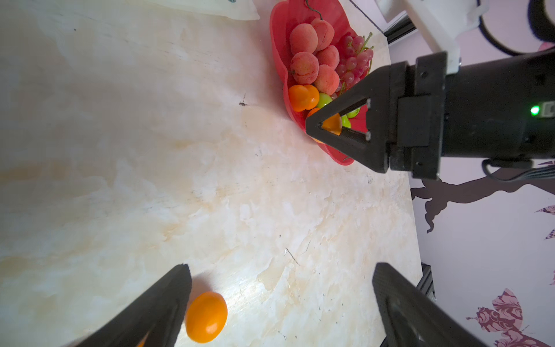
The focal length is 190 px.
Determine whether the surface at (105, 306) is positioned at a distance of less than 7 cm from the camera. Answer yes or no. No.
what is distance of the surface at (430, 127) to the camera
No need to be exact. 11 cm.
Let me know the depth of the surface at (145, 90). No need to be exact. 17 cm.
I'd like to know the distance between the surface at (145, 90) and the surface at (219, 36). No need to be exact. 11 cm.
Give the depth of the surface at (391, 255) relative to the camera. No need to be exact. 45 cm.
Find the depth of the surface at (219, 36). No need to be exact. 22 cm.
